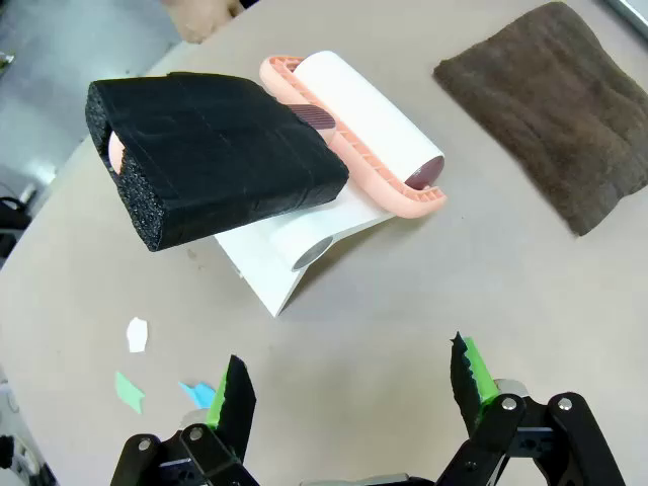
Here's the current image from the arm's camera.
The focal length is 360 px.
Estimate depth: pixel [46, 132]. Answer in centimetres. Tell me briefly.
Pixel [46, 132] has a depth from the camera of 84.9 cm.

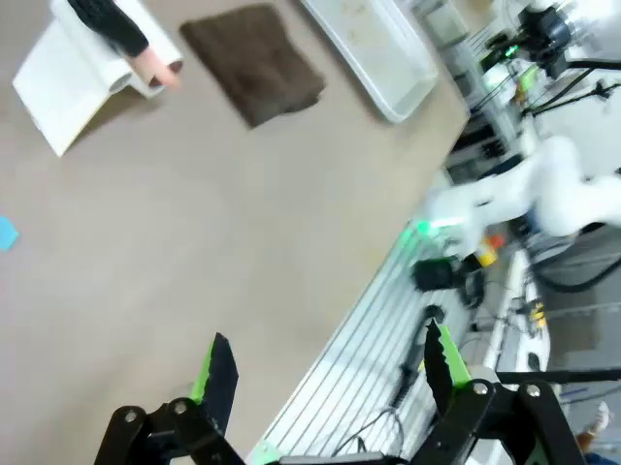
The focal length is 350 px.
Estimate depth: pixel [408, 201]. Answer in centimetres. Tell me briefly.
Pixel [408, 201] has a depth from the camera of 59.5 cm.

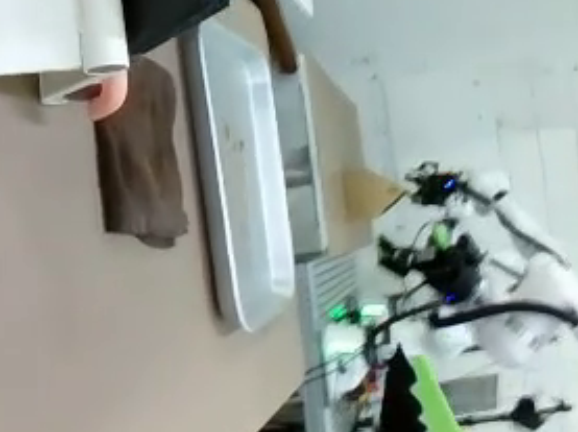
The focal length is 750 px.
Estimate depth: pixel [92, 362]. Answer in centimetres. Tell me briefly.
Pixel [92, 362] has a depth from the camera of 51.9 cm.

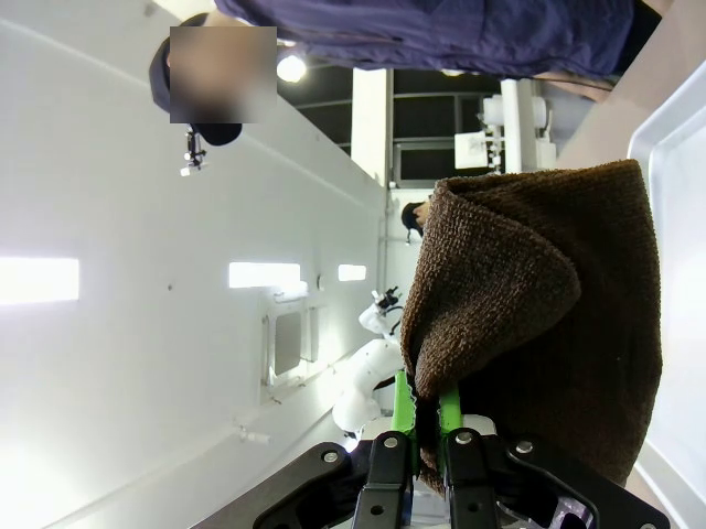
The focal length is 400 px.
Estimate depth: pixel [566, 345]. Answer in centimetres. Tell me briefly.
Pixel [566, 345] has a depth from the camera of 12.2 cm.

